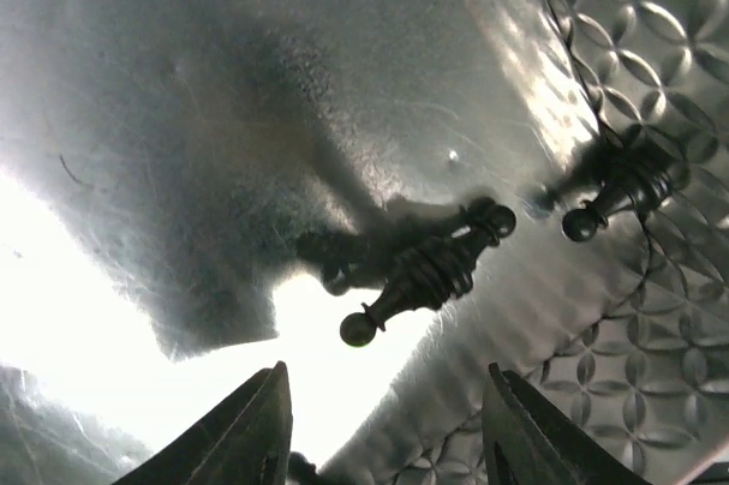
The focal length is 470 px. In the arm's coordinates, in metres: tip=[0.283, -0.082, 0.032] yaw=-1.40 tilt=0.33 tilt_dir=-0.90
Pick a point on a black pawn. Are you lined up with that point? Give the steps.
Black pawn: at (430, 275)
Spot straight below the gripper: (364, 340)
Error right in the image: about 0.012 m
Error up in the image: about 0.021 m
Image right, in the arm's axes = (cos(yaw), sin(yaw)) = (cos(-1.40), sin(-1.40)) = (0.170, -0.985)
Image up, in the arm's axes = (-sin(yaw), cos(yaw)) = (0.985, 0.170)
Move = error right * image right + error up * image up = 0.012 * (0.170, -0.985) + 0.021 * (0.985, 0.170) = (0.023, -0.008) m
New position = tip + move = (0.283, -0.082) + (0.023, -0.008) = (0.306, -0.090) m
Distance to move = sqrt(0.023^2 + (-0.008)^2) = 0.024 m
Lined up (within 0.02 m)? 0.024 >= 0.02, so no
